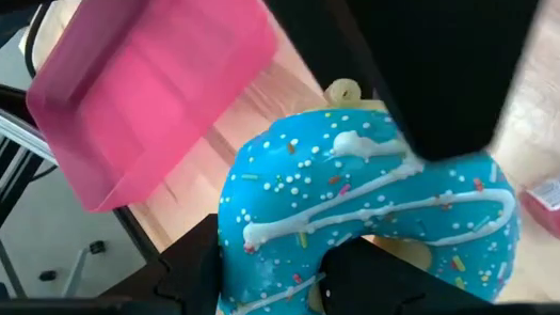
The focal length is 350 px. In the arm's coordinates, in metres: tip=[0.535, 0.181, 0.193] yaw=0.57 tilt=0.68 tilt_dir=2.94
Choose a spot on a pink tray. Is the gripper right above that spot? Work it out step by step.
Pink tray: pixel (164, 49)
Where the gripper would land: (268, 229)
Error right in the picture ~ -0.213 m
Error up in the picture ~ 0.181 m
Picture right, in the arm's axes = (cos(yaw), sin(yaw)) = (cos(0.57), sin(0.57)) = (0.842, 0.540)
Picture up, in the arm's axes = (-sin(yaw), cos(yaw)) = (-0.540, 0.842)
Move = error right * picture right + error up * picture up = -0.213 * (0.842, 0.540) + 0.181 * (-0.540, 0.842) = (-0.277, 0.037) m
New position = tip + move = (0.535, 0.181) + (-0.277, 0.037) = (0.258, 0.218) m
Distance to move = sqrt((-0.277)**2 + 0.037**2) = 0.279 m
Lined up (within 0.02 m)? 0.279 >= 0.02, so no
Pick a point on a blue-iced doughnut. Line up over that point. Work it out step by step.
Blue-iced doughnut: pixel (331, 183)
Where the gripper would land: (268, 229)
Error right in the picture ~ 0.026 m
Error up in the picture ~ 0.013 m
Picture right, in the arm's axes = (cos(yaw), sin(yaw)) = (cos(0.57), sin(0.57)) = (0.842, 0.540)
Picture up, in the arm's axes = (-sin(yaw), cos(yaw)) = (-0.540, 0.842)
Move = error right * picture right + error up * picture up = 0.026 * (0.842, 0.540) + 0.013 * (-0.540, 0.842) = (0.015, 0.025) m
New position = tip + move = (0.535, 0.181) + (0.015, 0.025) = (0.550, 0.206) m
Distance to move = sqrt(0.015**2 + 0.025**2) = 0.029 m
Lined up already (within 0.02 m)? 0.029 >= 0.02, so no
